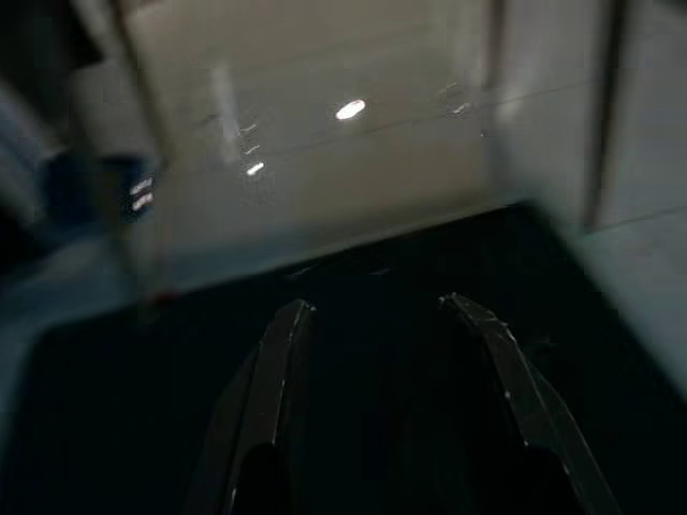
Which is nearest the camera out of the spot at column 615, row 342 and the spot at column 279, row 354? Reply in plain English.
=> The spot at column 279, row 354.
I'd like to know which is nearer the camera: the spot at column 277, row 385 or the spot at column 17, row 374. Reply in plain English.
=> Going with the spot at column 277, row 385.
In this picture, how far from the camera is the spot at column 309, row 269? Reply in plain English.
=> Roughly 1025 mm from the viewpoint.
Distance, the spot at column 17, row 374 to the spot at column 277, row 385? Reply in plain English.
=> I'd say 1126 mm.
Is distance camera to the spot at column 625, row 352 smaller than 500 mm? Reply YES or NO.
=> NO
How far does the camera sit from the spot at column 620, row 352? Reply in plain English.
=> I'd say 866 mm.
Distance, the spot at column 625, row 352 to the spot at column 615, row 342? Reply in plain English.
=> roughly 24 mm
